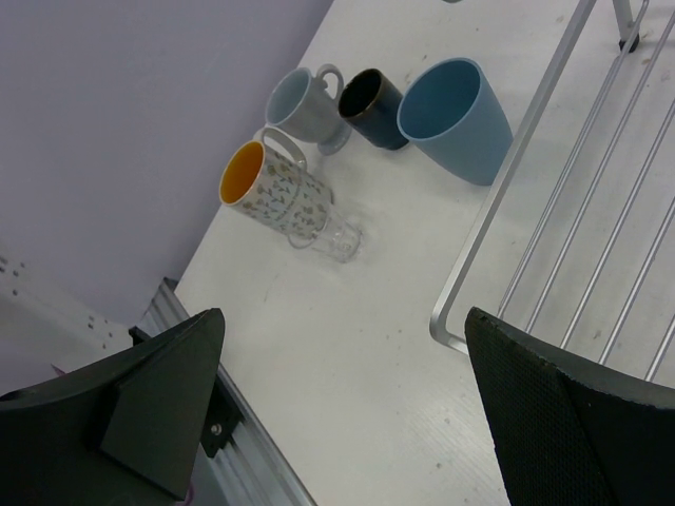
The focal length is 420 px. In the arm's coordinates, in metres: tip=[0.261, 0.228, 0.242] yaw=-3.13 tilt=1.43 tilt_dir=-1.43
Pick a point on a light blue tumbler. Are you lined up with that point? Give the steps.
Light blue tumbler: at (437, 97)
Where the gripper would land if lowered straight down: (551, 399)
Gap right in the image: about -0.013 m
Gap up in the image: about 0.251 m
Image right, in the arm's axes = (cos(yaw), sin(yaw)) = (cos(-3.13), sin(-3.13)) = (-1.000, -0.012)
Image up, in the arm's axes = (-sin(yaw), cos(yaw)) = (0.012, -1.000)
Move = gap right * image right + gap up * image up = -0.013 * (-1.000, -0.012) + 0.251 * (0.012, -1.000) = (0.016, -0.251) m
Target = tip + move = (0.261, 0.228) + (0.016, -0.251) = (0.277, -0.023) m
Distance to move = sqrt(0.016^2 + (-0.251)^2) = 0.252 m
Lined up (within 0.02 m)? 0.252 >= 0.02, so no
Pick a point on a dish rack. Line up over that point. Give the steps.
Dish rack: at (546, 285)
Where the gripper would land if lowered straight down: (551, 399)
Gap right in the image: about 0.017 m
Gap up in the image: about 0.086 m
Image right, in the arm's axes = (cos(yaw), sin(yaw)) = (cos(-3.13), sin(-3.13)) = (-1.000, -0.012)
Image up, in the arm's axes = (-sin(yaw), cos(yaw)) = (0.012, -1.000)
Move = gap right * image right + gap up * image up = 0.017 * (-1.000, -0.012) + 0.086 * (0.012, -1.000) = (-0.016, -0.086) m
Target = tip + move = (0.261, 0.228) + (-0.016, -0.086) = (0.245, 0.142) m
Distance to move = sqrt((-0.016)^2 + (-0.086)^2) = 0.087 m
Already lined up (within 0.02 m)? 0.087 >= 0.02, so no
